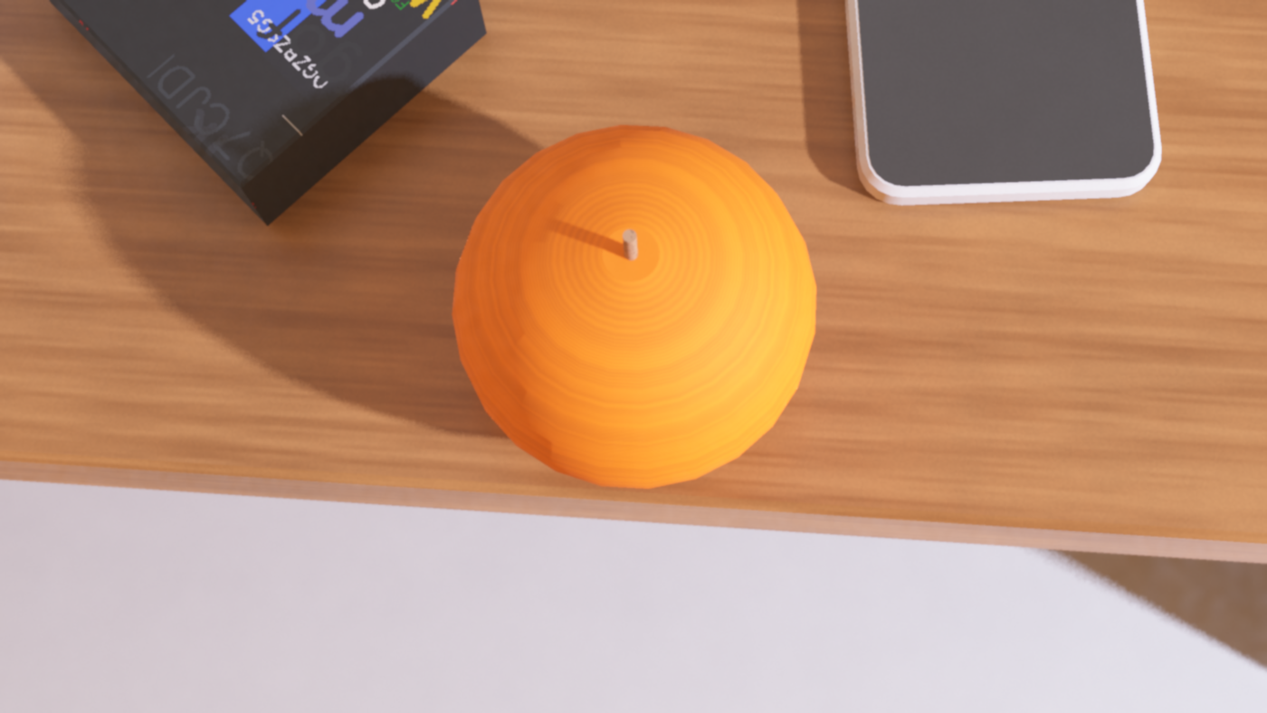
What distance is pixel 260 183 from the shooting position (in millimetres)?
361

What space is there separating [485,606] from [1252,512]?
0.75 metres

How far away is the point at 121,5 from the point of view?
1.206 ft

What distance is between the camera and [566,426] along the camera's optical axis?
0.31m

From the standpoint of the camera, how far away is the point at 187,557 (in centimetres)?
107.0

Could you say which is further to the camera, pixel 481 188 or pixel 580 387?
pixel 481 188

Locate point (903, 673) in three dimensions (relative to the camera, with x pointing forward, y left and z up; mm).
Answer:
(1041, -170, -200)

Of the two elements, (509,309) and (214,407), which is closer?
(509,309)

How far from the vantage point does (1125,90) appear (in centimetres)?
37.6

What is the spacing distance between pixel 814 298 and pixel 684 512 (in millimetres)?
67

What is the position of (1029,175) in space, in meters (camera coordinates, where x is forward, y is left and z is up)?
(0.372, -0.089, 0.041)

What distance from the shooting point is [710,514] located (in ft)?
1.22

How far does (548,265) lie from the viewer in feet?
1.01

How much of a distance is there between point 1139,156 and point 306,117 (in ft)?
0.61

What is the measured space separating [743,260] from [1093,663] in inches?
31.74

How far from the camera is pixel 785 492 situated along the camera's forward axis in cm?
36.2

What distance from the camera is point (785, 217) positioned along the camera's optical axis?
1.069ft

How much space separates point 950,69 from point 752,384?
0.11 meters

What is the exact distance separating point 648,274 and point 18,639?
874 mm

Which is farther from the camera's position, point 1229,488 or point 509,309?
point 1229,488

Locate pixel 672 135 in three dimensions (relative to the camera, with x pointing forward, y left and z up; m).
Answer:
(0.325, -0.008, 0.043)
